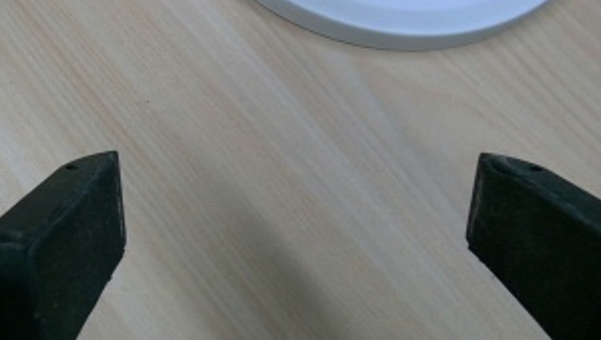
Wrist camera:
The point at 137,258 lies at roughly 6.0 inches from the camera.
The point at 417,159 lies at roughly 7.1 inches from the camera.
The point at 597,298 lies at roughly 2.8 inches from the camera.
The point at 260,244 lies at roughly 6.3 inches from the camera.
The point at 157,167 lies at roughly 6.3 inches from the camera.
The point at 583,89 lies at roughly 7.9 inches from the camera.
